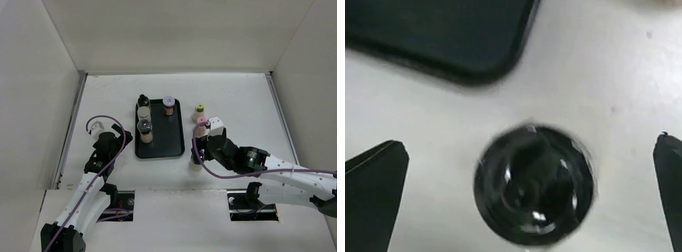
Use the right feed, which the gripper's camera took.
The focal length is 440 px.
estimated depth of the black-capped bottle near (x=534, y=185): 21.1 centimeters
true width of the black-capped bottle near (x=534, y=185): 5.9 centimeters
